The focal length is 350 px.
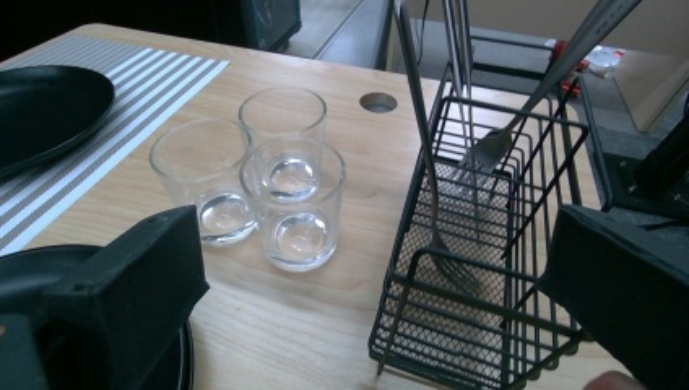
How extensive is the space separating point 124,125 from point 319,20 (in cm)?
219.5

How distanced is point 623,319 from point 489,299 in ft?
0.71

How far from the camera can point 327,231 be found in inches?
10.27

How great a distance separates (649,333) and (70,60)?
69.0cm

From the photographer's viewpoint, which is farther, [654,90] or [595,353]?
[654,90]

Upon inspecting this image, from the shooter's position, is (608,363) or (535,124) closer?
(608,363)

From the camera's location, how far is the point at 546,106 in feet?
1.53

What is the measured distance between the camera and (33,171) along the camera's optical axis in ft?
1.18

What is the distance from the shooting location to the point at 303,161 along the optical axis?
290 millimetres

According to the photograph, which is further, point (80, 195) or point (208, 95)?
point (208, 95)

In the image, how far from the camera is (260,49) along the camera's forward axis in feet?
5.65

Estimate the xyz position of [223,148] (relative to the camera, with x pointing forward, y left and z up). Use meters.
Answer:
(0.302, 0.103, 0.040)

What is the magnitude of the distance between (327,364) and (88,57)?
57.8cm

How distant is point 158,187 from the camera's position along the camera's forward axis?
0.35 m

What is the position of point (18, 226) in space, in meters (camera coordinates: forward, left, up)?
(0.310, 0.287, -0.028)

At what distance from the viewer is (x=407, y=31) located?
0.503 ft

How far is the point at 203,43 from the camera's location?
0.57 meters

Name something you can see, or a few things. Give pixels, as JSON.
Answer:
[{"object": "black wire cutlery basket", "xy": [488, 268]}]
